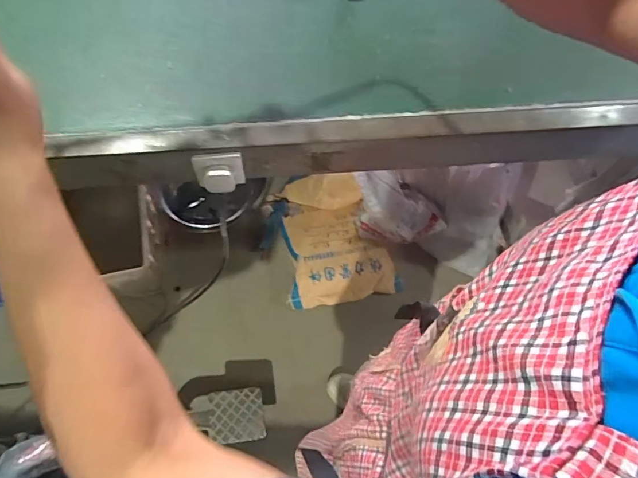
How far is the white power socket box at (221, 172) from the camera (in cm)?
77.6
